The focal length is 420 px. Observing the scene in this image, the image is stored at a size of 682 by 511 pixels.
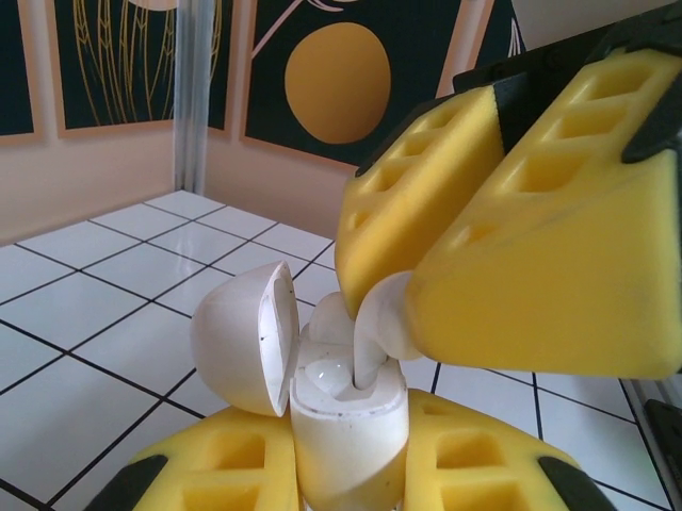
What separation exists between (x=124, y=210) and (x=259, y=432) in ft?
2.111

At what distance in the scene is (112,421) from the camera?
30.5 cm

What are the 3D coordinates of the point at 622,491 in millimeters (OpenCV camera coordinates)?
(230, 189, 338)

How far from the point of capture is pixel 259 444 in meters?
0.067

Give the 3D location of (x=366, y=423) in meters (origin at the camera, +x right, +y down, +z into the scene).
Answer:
(0.004, 0.024, 0.062)

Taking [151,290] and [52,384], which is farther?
[151,290]

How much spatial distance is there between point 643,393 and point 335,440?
53.9 centimetres

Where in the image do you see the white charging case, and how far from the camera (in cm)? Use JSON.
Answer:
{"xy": [346, 426], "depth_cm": 6.2}

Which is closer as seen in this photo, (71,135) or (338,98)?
(71,135)

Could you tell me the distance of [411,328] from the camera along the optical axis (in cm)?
6.7

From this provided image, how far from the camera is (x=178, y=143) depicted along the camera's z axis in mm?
756

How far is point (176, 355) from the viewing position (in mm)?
379

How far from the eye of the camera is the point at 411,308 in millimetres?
65

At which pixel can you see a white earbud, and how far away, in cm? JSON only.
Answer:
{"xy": [378, 330], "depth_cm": 7.0}

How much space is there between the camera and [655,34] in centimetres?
7.4

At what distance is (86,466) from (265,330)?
285 mm

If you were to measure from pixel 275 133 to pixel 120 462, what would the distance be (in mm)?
568

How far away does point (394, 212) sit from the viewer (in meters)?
0.085

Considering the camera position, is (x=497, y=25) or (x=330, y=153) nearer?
(x=497, y=25)
